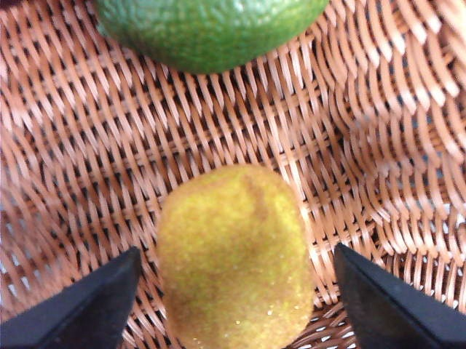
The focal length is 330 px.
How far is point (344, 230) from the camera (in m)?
0.15
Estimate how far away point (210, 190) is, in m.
0.10
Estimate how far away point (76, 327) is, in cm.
8.3
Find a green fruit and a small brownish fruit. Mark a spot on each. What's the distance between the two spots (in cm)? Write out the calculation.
Green fruit: at (207, 28), depth: about 10.1 cm
Small brownish fruit: at (237, 258), depth: about 10.0 cm
Offset in the image plane: about 7.0 cm
Depth offset = 10.1 - 10.0 = 0.1 cm
Total distance = sqrt(offset in the image plane^2 + depth offset^2) = sqrt(7.0^2 + 0.1^2) = 7.0 cm
